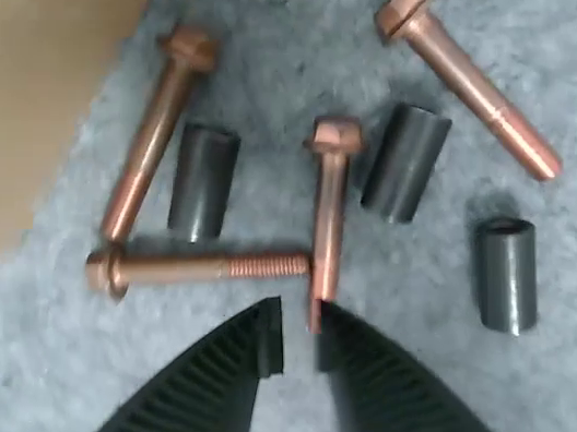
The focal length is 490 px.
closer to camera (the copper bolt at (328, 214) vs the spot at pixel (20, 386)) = the copper bolt at (328, 214)
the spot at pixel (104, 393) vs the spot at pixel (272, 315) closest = the spot at pixel (272, 315)
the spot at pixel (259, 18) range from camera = 15.7 centimeters
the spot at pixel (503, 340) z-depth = 17.4 centimeters
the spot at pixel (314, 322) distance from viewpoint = 17.5 centimeters
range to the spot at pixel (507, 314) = 15.5 centimeters
